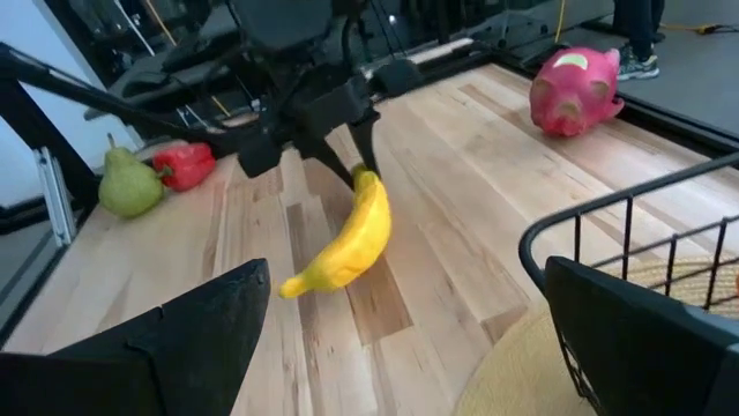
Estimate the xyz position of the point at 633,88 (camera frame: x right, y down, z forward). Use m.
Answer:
(1.471, -0.693, 2.142)

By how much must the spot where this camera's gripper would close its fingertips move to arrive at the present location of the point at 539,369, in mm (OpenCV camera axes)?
(93, 84, 129)

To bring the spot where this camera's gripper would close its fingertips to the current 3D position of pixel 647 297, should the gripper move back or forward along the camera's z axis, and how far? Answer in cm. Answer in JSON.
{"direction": "back", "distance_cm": 3.3}

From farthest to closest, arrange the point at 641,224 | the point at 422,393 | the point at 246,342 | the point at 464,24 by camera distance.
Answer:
1. the point at 464,24
2. the point at 641,224
3. the point at 422,393
4. the point at 246,342

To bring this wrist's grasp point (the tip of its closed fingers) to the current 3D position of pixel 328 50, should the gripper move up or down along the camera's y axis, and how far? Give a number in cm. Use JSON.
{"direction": "up", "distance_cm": 15.7}

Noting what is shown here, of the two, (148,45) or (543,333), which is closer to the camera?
(543,333)

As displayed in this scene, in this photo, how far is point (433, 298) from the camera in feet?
0.993

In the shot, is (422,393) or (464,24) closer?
(422,393)

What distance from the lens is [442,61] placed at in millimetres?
690

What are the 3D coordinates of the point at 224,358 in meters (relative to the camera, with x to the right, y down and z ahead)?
(-0.033, 0.033, 0.081)

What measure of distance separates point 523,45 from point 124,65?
3319 mm

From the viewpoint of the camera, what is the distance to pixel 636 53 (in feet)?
8.093

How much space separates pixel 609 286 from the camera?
83mm

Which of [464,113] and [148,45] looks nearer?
[464,113]

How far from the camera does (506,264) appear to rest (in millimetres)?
312

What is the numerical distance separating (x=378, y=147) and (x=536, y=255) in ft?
0.912

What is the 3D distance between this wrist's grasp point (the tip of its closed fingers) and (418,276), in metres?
0.221

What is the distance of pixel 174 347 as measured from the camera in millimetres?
64

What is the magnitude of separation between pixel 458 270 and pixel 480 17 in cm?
363.5

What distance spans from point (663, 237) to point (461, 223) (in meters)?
0.161

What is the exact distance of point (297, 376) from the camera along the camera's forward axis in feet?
0.912

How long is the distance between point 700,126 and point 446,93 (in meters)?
0.337

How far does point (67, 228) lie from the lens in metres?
0.538

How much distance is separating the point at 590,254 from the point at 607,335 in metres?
0.248

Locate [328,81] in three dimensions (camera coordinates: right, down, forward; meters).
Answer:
(-0.043, -0.111, 0.327)

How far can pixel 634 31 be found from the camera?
8.327ft

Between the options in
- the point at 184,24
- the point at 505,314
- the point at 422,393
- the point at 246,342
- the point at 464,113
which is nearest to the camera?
the point at 246,342
